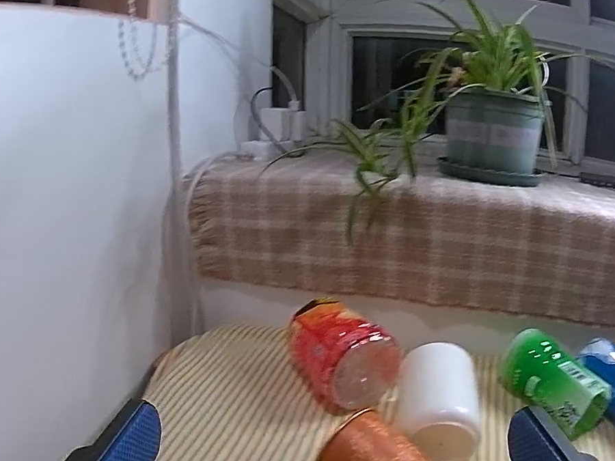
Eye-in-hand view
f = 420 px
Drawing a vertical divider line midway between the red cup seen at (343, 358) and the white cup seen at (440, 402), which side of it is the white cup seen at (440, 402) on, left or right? Right.
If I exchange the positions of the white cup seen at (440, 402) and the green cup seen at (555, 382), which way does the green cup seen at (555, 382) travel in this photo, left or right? Left.
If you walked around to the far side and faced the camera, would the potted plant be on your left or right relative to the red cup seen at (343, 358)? Left.
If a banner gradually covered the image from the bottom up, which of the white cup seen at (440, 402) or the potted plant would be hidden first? The white cup.
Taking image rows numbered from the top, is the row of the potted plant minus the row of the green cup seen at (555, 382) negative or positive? Negative.
